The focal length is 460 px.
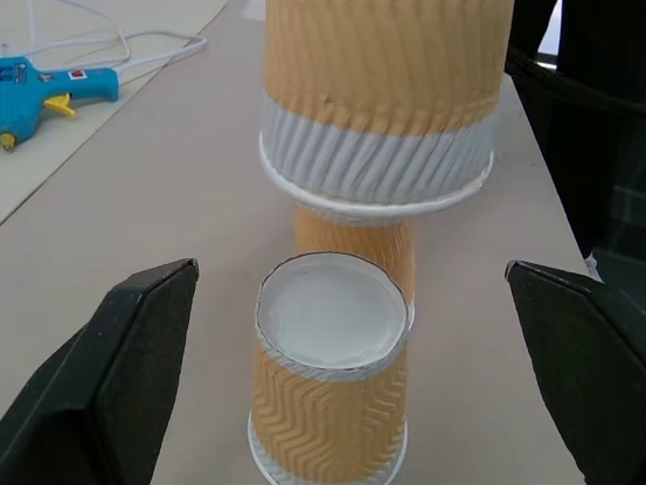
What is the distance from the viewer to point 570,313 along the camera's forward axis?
0.080 metres

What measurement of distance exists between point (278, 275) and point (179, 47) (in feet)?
1.652

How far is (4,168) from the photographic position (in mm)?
361

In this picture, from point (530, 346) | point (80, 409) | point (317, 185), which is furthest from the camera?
point (317, 185)

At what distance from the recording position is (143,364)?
0.232 ft

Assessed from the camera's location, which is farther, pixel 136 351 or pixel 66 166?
pixel 66 166

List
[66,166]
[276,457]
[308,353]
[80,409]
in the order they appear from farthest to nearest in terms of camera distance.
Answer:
[66,166] → [276,457] → [308,353] → [80,409]

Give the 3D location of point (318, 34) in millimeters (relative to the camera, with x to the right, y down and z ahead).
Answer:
(-1, -45, 100)

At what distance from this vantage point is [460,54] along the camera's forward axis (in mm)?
100

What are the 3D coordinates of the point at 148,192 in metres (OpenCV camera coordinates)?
(-0.130, -0.037, 0.340)

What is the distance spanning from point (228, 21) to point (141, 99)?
0.254 m

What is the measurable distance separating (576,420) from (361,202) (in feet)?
0.217

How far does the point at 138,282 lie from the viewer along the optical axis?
79mm

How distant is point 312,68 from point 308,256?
0.253 feet

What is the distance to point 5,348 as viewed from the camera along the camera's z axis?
0.768 ft

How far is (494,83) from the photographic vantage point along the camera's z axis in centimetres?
11.1

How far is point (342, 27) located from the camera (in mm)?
97

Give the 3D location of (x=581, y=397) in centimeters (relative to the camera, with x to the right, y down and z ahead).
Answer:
(4.3, 2.6, 7.6)

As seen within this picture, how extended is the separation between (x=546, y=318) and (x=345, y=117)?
6.0 centimetres

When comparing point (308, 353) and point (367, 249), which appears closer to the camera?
point (308, 353)

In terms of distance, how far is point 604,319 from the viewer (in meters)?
0.071

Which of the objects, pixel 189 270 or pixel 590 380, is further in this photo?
pixel 189 270

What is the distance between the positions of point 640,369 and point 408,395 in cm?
16.1
